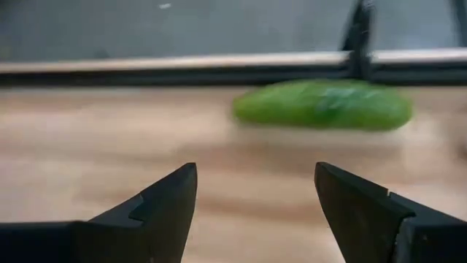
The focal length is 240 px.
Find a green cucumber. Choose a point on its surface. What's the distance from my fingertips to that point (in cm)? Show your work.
Where the fingertips would meet: pixel (261, 172), depth ≈ 10.9 cm
Green cucumber: pixel (323, 104), depth ≈ 20.6 cm
Forward = object depth - fingertip depth = 20.6 - 10.9 = 9.7 cm
Right of the fingertips ≈ 6.4 cm
Down from the fingertips ≈ -4.2 cm
Straight-line distance = √(forward² + right² + down²) = √(9.7² + 6.4² + (-4.2)²) = 12.4 cm
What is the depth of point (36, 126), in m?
0.319
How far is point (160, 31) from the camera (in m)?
1.247
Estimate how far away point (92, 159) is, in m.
0.285
